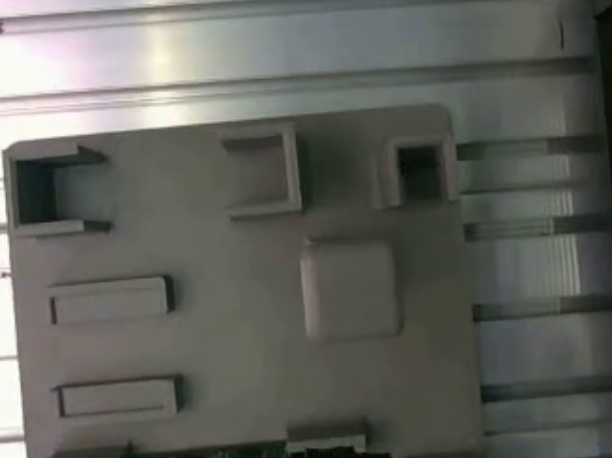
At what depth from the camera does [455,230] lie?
0.361 metres

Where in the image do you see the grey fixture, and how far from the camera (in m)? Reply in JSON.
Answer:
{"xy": [251, 361], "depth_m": 0.355}

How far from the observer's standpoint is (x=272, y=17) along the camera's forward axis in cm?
36.4

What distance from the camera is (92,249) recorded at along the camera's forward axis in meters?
0.353

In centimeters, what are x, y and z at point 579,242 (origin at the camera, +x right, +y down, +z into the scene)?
(13.5, 0.6, 36.7)

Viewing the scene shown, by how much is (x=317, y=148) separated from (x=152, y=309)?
0.109 meters

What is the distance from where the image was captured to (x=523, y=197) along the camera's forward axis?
1.204 ft

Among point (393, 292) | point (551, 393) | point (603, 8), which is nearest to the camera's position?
point (393, 292)

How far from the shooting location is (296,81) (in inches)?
14.34

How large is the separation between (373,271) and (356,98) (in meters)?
0.165

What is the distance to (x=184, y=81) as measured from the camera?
363mm

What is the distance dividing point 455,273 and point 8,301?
0.712 feet

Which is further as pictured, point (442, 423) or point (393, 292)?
point (442, 423)

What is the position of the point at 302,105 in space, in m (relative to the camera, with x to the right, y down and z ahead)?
(-0.002, -0.061, 0.365)

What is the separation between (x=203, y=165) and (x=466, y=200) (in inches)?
5.12

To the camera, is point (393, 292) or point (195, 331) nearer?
point (393, 292)

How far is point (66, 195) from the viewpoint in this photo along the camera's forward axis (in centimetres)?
35.4

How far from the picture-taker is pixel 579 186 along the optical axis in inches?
14.47
